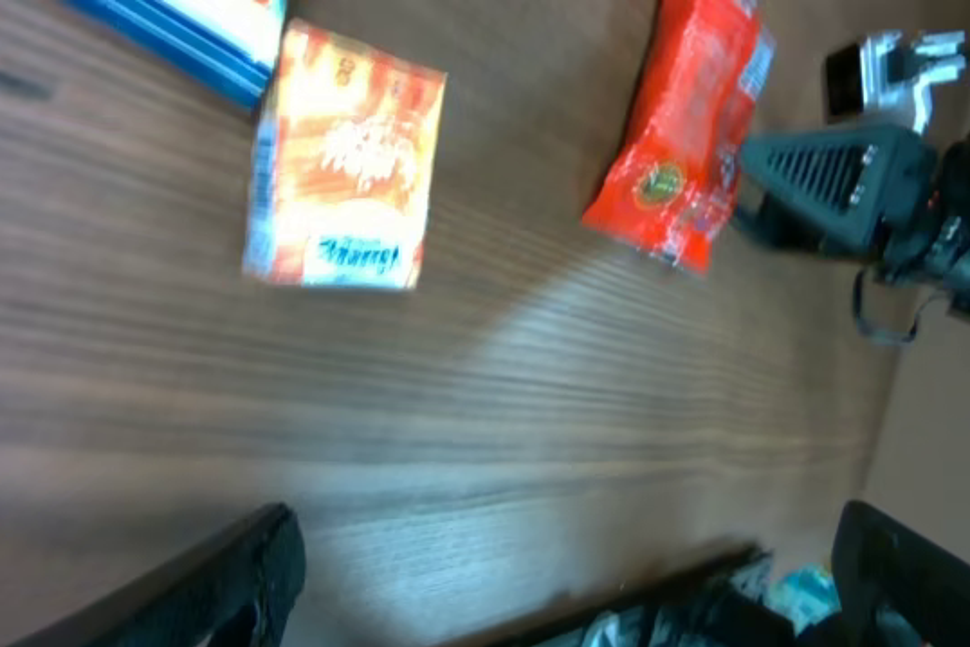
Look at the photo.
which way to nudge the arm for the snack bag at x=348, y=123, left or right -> left
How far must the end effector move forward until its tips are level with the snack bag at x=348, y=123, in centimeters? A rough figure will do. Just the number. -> 12
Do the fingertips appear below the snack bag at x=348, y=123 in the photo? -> yes
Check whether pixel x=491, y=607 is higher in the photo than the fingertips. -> no
